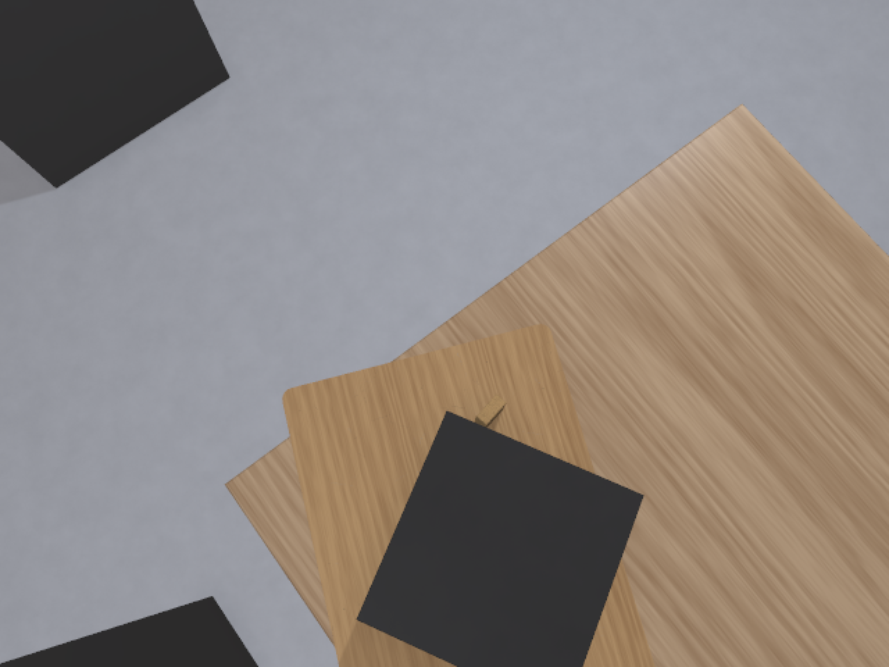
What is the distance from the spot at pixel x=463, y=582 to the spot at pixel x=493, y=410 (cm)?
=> 16.8
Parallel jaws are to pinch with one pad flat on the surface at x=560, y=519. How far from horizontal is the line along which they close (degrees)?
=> 90
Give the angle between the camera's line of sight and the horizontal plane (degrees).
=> 76
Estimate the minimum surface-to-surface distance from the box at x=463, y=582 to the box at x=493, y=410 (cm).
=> 0.8
